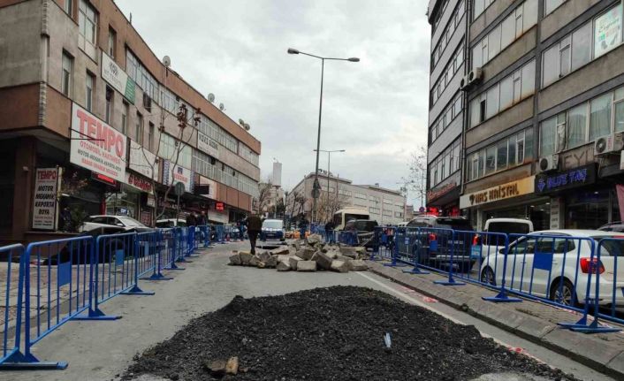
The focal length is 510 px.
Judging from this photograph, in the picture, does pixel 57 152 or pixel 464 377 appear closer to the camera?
pixel 464 377

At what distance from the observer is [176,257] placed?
1464 cm

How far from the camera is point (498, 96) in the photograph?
27.2 m

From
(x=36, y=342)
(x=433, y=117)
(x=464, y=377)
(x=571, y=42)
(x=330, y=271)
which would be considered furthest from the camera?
(x=433, y=117)

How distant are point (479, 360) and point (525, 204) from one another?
878 inches

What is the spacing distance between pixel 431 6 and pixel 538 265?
40798 millimetres

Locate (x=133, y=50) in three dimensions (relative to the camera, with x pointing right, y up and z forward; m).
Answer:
(-10.38, 8.14, 29.58)

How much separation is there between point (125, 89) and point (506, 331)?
25408mm

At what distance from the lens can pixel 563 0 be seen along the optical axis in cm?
2078

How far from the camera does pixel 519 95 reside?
2486cm

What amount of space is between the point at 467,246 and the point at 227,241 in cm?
2316

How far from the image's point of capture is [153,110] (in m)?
34.3

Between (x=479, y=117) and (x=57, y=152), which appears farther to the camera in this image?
(x=479, y=117)

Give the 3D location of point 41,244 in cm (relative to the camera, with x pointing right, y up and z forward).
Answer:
(-281, -56, 529)

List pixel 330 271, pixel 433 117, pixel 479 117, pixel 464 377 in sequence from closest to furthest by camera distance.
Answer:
pixel 464 377, pixel 330 271, pixel 479 117, pixel 433 117

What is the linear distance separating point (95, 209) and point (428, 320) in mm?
22871

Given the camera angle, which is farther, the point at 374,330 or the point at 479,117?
the point at 479,117

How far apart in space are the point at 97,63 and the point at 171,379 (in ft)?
73.7

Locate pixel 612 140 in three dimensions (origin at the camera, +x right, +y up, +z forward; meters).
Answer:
(9.64, 1.58, 16.25)

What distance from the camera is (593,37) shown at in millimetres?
18609

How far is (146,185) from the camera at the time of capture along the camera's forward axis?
105 ft

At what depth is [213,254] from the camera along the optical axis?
19.6 metres

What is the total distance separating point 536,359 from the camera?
546cm
